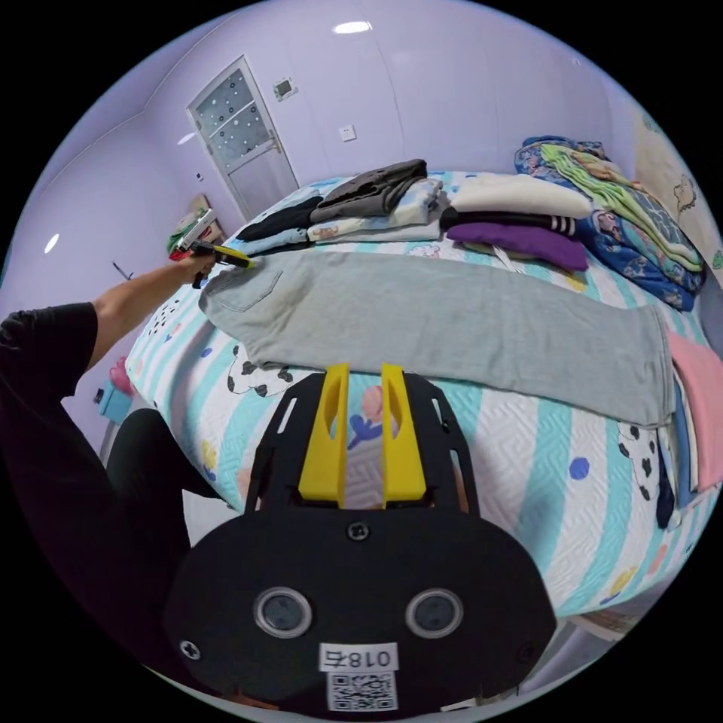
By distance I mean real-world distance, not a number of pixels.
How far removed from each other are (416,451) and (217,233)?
99.37 inches

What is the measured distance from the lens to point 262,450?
7.1 cm

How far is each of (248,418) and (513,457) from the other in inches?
13.49

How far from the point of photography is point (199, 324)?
1.523 ft

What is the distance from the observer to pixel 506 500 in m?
0.161

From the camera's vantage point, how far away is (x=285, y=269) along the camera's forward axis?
1.474 feet

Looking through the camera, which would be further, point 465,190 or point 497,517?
point 465,190

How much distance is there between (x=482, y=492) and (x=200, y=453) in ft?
1.376

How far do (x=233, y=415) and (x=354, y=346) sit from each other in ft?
0.709

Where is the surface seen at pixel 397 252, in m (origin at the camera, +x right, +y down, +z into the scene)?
(0.076, -0.255, 0.424)

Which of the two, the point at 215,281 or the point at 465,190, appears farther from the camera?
the point at 215,281

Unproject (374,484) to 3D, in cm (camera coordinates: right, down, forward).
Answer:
(1.2, 12.0, 20.2)

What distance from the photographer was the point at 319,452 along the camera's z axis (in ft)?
0.233

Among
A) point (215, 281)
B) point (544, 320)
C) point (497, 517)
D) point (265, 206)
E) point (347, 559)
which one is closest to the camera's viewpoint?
point (347, 559)

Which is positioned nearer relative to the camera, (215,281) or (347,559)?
(347,559)

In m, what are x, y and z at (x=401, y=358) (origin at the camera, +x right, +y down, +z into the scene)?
(0.052, -0.013, 0.278)

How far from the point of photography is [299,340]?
1.098 feet

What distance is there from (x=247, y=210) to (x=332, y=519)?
231.3 centimetres

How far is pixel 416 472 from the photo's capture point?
65mm

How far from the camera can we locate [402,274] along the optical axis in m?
0.376

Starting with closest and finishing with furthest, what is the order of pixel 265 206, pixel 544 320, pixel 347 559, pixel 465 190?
pixel 347 559 → pixel 544 320 → pixel 465 190 → pixel 265 206

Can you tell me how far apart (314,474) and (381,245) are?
1.680 feet

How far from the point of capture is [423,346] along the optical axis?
283 millimetres
